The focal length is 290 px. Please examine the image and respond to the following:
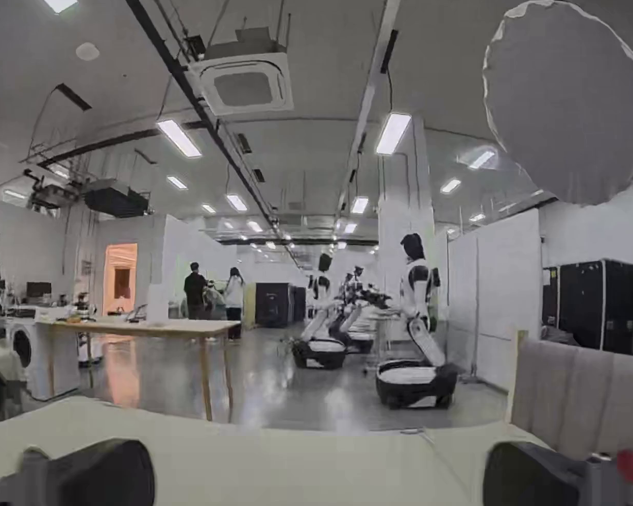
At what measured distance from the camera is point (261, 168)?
8.87 m

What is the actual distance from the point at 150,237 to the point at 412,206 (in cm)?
625.7

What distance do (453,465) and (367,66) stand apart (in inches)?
228.05

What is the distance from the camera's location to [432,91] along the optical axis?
16.819 feet

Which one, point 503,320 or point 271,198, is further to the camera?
point 271,198

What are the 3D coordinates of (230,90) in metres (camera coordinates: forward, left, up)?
(2.980, 0.969, 1.895)

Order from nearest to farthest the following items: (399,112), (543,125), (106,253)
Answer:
1. (543,125)
2. (399,112)
3. (106,253)

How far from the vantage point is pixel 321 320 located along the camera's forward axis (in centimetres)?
378.7

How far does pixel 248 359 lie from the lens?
4.25 meters

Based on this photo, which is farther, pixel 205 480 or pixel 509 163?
pixel 509 163

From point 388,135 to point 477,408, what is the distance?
3812 mm

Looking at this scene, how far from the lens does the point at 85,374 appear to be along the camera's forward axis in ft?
8.66

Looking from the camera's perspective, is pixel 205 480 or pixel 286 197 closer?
pixel 205 480

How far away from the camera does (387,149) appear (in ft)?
15.16

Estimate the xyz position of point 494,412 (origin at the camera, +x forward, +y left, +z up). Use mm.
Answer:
(1878, -1507, -1273)

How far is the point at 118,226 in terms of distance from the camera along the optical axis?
22.269ft

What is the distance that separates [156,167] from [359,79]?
22.296 feet

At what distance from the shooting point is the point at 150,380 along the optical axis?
2.86 meters

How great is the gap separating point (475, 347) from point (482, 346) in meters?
0.14

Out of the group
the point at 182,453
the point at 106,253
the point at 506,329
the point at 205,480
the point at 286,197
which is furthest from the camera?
the point at 286,197

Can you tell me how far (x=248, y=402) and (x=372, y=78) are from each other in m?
4.55

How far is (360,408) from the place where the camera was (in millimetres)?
2261

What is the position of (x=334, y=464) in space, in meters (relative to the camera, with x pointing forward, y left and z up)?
(0.692, -0.053, -0.609)
